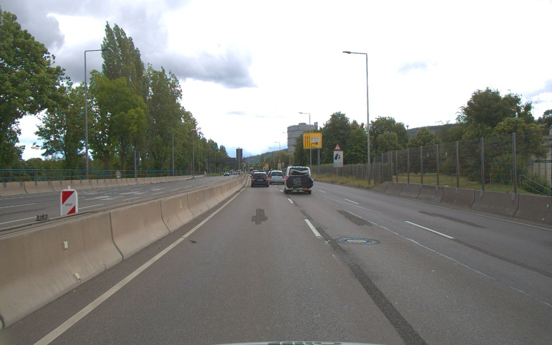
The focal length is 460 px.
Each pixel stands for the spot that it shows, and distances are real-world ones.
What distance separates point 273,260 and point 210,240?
276 centimetres

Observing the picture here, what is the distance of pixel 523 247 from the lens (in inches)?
389

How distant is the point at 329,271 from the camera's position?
740 centimetres

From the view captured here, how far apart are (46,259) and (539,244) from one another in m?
9.78

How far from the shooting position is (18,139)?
37426 mm

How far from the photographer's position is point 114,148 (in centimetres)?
5722

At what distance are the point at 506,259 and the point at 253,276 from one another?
478 centimetres

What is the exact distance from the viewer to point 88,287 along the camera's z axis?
6076mm

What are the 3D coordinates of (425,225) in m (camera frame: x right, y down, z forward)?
(4.32, 1.59, 13.89)

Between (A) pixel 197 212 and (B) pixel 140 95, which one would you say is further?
(B) pixel 140 95

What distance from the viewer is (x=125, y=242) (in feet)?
27.3

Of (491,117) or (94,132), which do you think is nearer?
(491,117)

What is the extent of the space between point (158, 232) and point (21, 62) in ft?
87.8

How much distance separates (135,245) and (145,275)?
1.96m

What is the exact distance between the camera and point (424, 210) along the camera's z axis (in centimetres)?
1938

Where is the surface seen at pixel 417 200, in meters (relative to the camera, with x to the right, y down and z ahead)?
(7.40, 1.60, 25.01)

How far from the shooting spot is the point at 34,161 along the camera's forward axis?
40743mm

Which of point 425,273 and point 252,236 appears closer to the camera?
point 425,273

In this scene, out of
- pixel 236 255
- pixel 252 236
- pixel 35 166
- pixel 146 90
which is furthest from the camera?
pixel 146 90

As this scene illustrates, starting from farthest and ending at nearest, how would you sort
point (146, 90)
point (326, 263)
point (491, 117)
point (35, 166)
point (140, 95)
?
point (146, 90)
point (140, 95)
point (35, 166)
point (491, 117)
point (326, 263)

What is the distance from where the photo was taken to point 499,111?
3484cm

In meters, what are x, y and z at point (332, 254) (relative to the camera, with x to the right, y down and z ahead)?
(0.99, 1.52, 8.78)

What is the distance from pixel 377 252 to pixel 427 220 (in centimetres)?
717
